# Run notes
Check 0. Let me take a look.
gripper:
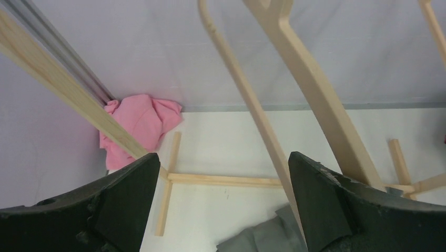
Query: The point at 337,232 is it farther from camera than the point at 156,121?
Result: no
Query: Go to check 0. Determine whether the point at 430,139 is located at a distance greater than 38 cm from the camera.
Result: yes
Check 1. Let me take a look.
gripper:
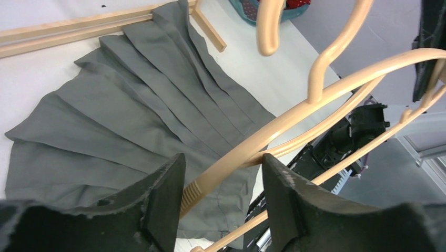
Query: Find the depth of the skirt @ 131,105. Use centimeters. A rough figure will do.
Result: The depth at the skirt @ 131,105 is 41 cm.
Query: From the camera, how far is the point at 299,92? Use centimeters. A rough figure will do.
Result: Measured from the camera, the point at 299,92 is 65 cm away.
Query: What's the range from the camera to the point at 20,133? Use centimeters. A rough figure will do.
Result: From the lens, the point at 20,133 is about 33 cm away.
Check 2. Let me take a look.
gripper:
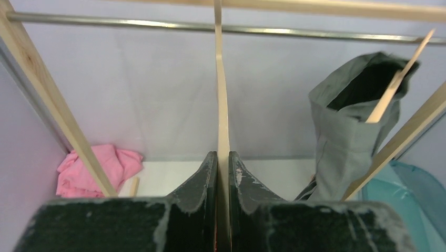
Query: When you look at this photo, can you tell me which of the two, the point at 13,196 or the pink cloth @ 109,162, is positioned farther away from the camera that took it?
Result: In terms of distance to the camera, between the point at 13,196 and the pink cloth @ 109,162 the larger belongs to the pink cloth @ 109,162.
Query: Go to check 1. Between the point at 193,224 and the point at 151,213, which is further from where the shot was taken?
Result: Seen from the camera, of the point at 151,213 and the point at 193,224 the further one is the point at 193,224.
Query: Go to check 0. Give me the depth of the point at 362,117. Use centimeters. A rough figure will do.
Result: From the look of it, the point at 362,117 is 66 cm from the camera.
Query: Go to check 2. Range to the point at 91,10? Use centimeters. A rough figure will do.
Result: The estimated depth of the point at 91,10 from the camera is 46 cm.
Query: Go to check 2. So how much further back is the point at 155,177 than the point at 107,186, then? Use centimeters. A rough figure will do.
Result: Behind the point at 107,186, at a greater camera distance, sits the point at 155,177, by 27 cm.
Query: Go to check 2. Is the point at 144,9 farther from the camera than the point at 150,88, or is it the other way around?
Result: Between the point at 150,88 and the point at 144,9, the one that lies farther from the camera is the point at 150,88.
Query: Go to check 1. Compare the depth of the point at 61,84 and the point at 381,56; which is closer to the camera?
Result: Of the point at 61,84 and the point at 381,56, the shallower in depth is the point at 61,84.
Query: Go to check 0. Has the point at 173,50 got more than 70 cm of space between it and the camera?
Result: no
